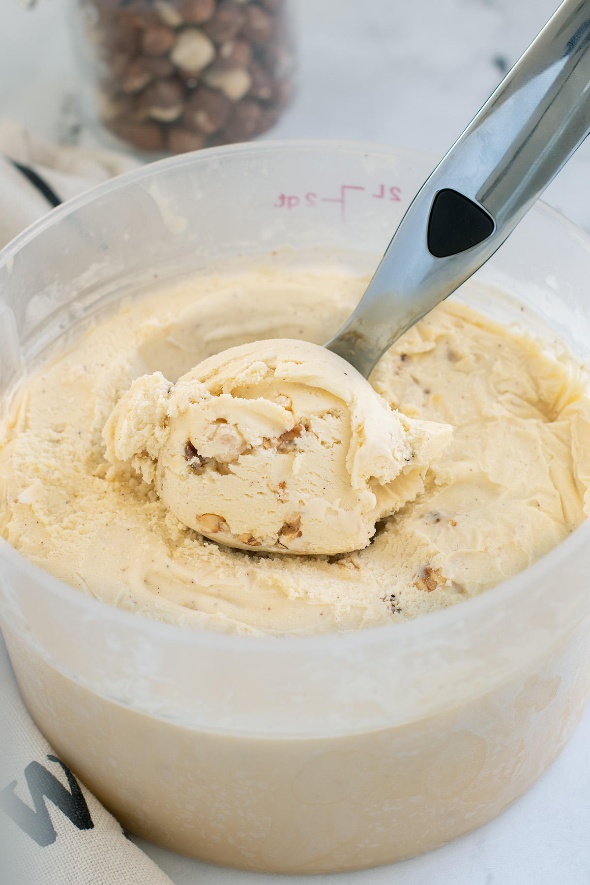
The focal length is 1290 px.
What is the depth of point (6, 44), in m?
0.51
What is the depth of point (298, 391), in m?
0.30
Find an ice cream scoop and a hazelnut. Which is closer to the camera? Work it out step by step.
Ice cream scoop: at (273, 448), depth ~ 29.9 cm
Hazelnut: at (139, 133), depth ~ 45.2 cm
Compare the depths: 29.9 < 45.2
Closer to the camera: ice cream scoop
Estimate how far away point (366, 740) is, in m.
0.27
